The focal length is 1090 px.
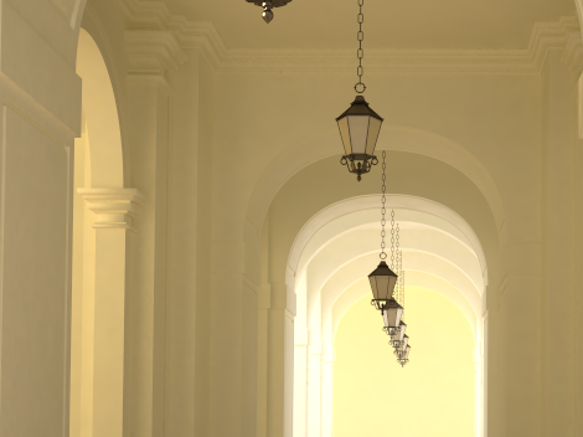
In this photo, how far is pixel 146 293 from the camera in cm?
1329

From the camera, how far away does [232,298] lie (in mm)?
14955

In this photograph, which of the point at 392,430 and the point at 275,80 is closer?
the point at 275,80

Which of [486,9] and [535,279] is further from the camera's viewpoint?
[535,279]

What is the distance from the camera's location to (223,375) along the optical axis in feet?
48.5

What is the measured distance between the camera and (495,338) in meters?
18.8

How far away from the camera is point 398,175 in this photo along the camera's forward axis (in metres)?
19.6

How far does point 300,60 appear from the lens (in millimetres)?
15346

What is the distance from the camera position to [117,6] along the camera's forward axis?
13417 millimetres

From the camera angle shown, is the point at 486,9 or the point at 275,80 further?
the point at 275,80

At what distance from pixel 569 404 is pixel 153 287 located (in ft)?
17.5

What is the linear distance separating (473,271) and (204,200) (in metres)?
14.8

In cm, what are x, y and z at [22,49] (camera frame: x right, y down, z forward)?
(-161, -100, 705)

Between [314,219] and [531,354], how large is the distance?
6504 millimetres

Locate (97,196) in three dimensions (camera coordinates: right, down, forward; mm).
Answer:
(-2226, -219, 13083)

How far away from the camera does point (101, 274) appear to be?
13.0 metres

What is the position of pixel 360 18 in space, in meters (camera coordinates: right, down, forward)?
(0.88, -2.46, 14.06)

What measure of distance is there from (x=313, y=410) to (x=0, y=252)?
25.7 meters

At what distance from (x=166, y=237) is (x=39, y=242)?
6.71m

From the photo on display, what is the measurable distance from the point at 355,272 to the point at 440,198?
13120 millimetres

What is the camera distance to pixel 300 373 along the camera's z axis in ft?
92.4

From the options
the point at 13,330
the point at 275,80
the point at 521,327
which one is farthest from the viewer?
the point at 275,80

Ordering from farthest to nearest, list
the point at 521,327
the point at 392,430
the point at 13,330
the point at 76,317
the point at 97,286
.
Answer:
the point at 392,430 > the point at 76,317 > the point at 521,327 > the point at 97,286 > the point at 13,330
